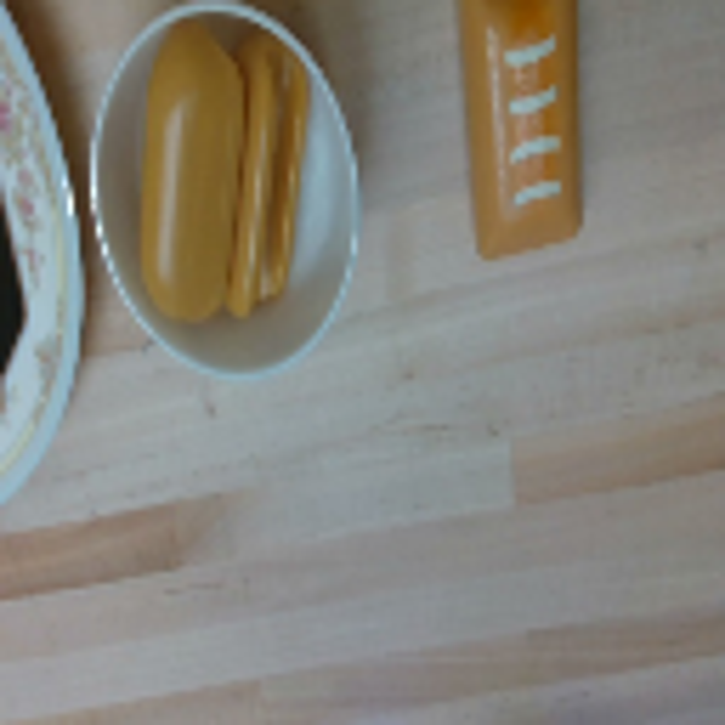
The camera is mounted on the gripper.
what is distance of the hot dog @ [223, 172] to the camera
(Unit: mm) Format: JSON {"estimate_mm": 300}
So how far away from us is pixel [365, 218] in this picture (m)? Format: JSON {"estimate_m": 0.354}
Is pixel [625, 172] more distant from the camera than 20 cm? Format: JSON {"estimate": true}
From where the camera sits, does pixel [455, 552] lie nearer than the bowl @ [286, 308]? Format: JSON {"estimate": false}
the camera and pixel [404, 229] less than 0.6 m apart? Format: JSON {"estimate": true}
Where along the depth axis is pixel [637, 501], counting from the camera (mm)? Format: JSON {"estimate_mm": 408}
